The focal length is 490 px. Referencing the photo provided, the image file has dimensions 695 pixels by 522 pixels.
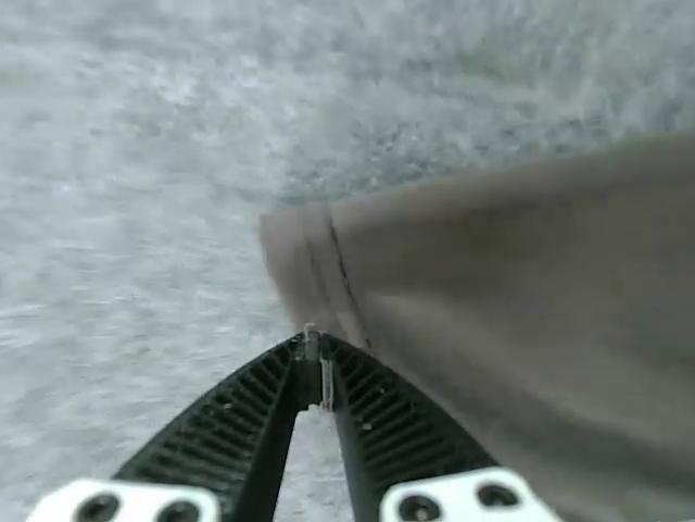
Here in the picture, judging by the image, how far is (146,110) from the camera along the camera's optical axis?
4.74 inches

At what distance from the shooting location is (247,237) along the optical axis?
0.136 m

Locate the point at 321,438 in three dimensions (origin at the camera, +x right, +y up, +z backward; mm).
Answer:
(-5, -63, -171)

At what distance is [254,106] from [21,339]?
0.326ft

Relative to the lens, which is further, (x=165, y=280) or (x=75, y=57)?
(x=165, y=280)

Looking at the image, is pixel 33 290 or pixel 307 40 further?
pixel 33 290

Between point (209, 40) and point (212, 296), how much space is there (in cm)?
6.8

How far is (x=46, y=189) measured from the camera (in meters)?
0.128

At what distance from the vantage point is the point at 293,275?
135mm

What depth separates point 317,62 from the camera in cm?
11.7

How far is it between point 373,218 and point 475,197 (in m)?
0.026

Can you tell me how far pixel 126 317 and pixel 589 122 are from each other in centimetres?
13.7

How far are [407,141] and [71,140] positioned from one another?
0.084 meters

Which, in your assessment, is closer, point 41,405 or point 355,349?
point 355,349

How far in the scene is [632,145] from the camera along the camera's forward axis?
0.406 feet

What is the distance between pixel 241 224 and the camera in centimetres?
13.4

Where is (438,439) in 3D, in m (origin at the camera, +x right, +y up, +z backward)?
(0.018, -0.032, -0.088)

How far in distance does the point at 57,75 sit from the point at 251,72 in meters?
0.045

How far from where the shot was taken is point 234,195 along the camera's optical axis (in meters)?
0.130

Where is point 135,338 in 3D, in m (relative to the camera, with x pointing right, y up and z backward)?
(-0.060, -0.025, -0.149)

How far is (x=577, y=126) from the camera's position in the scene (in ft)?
0.414
